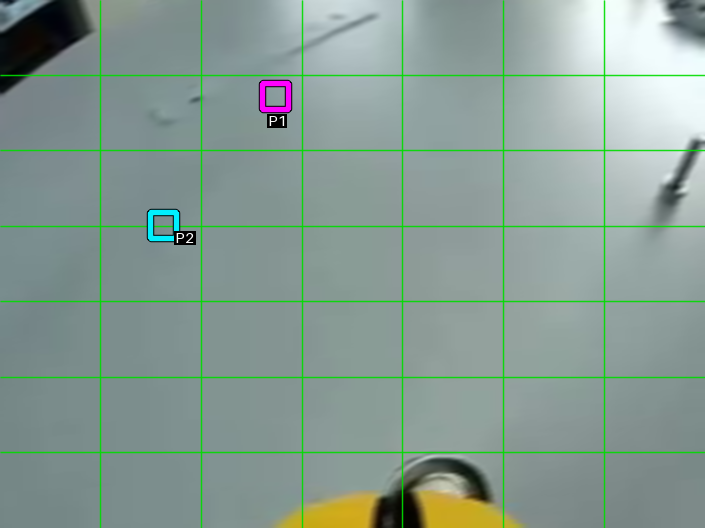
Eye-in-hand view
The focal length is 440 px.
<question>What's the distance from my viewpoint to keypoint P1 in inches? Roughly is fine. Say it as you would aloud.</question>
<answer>Fifteen inches</answer>
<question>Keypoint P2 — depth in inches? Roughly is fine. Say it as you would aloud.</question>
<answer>Twelve inches</answer>
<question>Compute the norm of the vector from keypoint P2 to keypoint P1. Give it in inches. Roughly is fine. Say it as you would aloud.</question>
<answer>Seven inches</answer>
